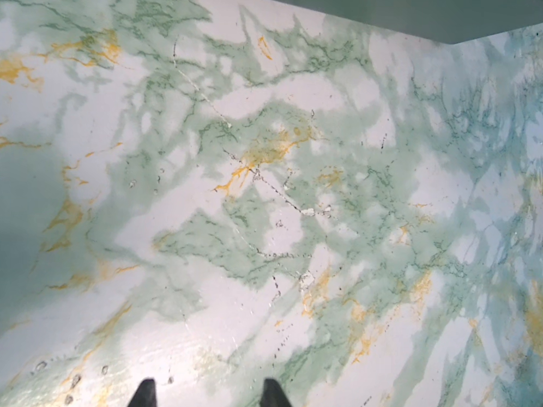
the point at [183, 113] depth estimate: 155 millimetres
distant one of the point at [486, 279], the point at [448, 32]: the point at [486, 279]
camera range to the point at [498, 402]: 412 millimetres
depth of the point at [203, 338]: 164 millimetres
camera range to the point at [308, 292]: 214 millimetres
